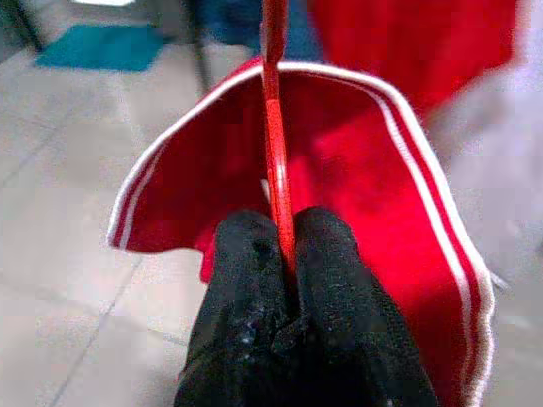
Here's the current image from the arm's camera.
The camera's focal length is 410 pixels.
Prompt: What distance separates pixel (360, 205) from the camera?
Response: 127 millimetres

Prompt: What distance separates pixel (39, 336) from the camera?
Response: 852 millimetres

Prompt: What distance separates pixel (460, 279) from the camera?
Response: 99 millimetres

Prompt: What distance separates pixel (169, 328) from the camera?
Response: 849 millimetres

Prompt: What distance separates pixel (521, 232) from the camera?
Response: 705 millimetres

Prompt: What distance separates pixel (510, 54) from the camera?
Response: 477 millimetres

